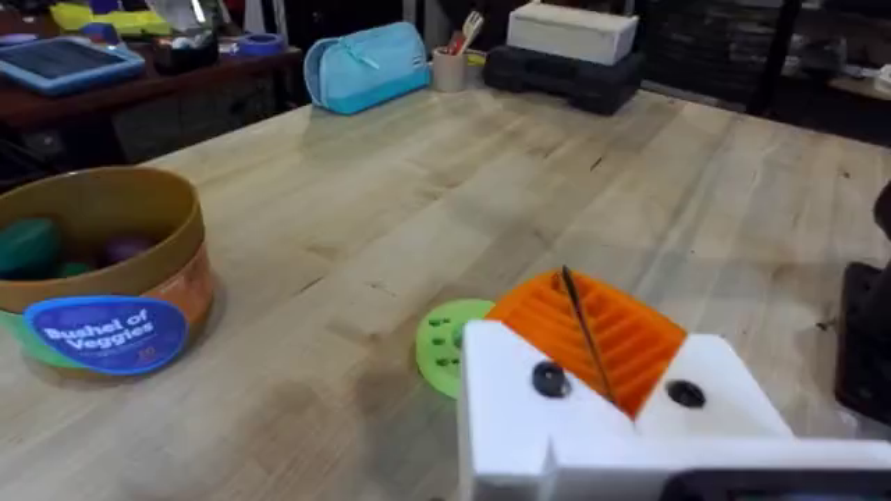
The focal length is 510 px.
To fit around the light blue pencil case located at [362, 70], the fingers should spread 4.2 inches.
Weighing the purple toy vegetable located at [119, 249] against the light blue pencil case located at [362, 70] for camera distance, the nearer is the purple toy vegetable.
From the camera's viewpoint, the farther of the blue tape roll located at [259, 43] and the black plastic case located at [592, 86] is the blue tape roll.
